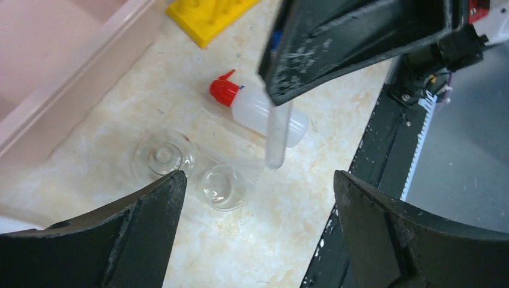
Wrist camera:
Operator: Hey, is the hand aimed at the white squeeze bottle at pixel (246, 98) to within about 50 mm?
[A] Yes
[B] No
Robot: B
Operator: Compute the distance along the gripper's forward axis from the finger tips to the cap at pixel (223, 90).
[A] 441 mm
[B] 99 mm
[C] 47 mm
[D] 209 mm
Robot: D
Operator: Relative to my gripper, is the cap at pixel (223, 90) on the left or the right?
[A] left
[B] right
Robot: A
